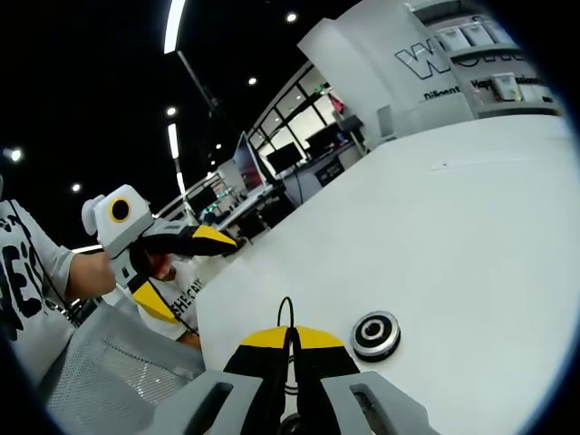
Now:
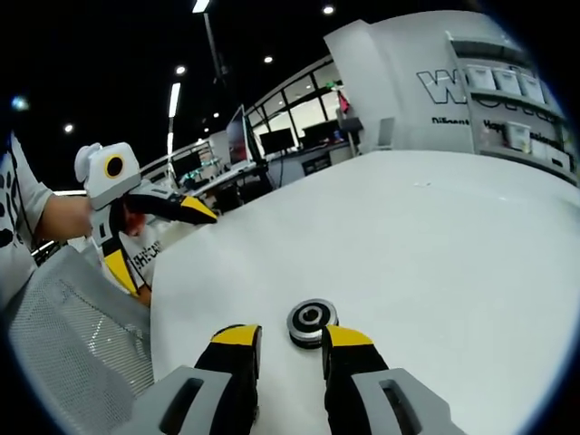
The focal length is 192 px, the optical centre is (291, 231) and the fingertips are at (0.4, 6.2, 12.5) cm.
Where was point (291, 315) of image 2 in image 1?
[353, 333]
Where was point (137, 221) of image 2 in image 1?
[162, 263]
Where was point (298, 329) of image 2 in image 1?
[363, 345]
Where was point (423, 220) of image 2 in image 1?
[449, 205]
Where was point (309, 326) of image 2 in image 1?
[373, 341]
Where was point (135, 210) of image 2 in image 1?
[155, 252]
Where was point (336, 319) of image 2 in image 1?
[398, 329]
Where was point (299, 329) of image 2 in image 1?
[364, 345]
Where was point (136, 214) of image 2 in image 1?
[159, 256]
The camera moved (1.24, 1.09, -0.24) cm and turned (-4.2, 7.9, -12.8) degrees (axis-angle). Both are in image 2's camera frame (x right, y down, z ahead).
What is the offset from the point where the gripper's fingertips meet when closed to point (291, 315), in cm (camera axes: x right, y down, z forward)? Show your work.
In image 1: (353, 333)
Lens distortion: too large to triangulate
Depth ≈ 15.0 cm
Right of the camera ≈ 0.0 cm
Down from the camera ≈ 7.0 cm
From the fingertips = (right, down, depth) − fingertips = (0.0, 7.0, 15.0) − (0.4, 6.2, 12.5) = (-0.4, 0.8, 2.5) cm
Would closing now pinch that exact spot? no
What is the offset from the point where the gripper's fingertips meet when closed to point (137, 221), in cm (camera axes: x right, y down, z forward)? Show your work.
In image 1: (162, 263)
Lens distortion: too large to triangulate
Depth ≈ 20.7 cm
Right of the camera ≈ -21.9 cm
Down from the camera ≈ -1.5 cm
From the fingertips = (right, down, depth) − fingertips = (-21.9, -1.5, 20.7) − (0.4, 6.2, 12.5) = (-22.3, -7.7, 8.2) cm
Would closing now pinch that exact spot? no
